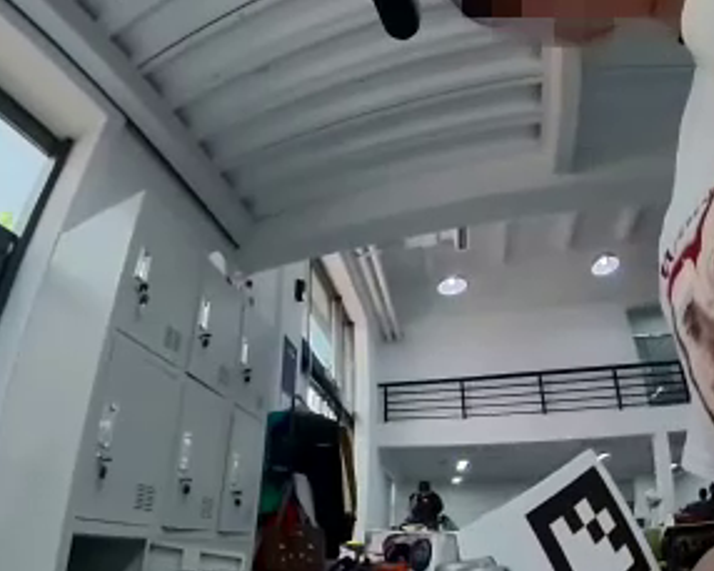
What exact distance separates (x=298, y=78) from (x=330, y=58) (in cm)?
18.8

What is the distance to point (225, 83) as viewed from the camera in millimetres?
1842

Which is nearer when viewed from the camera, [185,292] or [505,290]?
[185,292]

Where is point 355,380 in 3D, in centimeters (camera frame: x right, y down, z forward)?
(2.8, 157.1, 642.6)

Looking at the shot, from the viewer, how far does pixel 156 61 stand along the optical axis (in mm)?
1618

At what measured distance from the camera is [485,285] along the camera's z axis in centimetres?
754.4

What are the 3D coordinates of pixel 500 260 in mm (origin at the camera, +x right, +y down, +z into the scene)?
(2559, -489, 7271)

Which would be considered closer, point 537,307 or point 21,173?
point 21,173

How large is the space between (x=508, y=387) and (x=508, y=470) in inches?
59.76

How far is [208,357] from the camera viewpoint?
1.12 meters

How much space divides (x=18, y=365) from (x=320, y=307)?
15.531ft

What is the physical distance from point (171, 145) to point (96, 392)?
158.7 cm

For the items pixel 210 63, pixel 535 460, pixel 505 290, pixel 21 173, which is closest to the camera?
pixel 21 173

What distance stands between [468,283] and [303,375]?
4679 millimetres

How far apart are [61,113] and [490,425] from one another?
704.8 centimetres

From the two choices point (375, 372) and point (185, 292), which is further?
point (375, 372)

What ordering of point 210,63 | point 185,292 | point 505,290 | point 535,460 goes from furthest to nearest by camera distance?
point 505,290 > point 535,460 > point 210,63 > point 185,292

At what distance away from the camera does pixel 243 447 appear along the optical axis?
3.979 feet

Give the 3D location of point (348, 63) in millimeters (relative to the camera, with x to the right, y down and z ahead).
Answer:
(24, -1090, 1884)

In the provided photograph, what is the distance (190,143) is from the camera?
1.98 metres

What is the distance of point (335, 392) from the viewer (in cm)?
515.6

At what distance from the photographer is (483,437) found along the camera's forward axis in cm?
642.9

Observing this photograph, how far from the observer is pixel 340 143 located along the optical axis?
227.3 cm
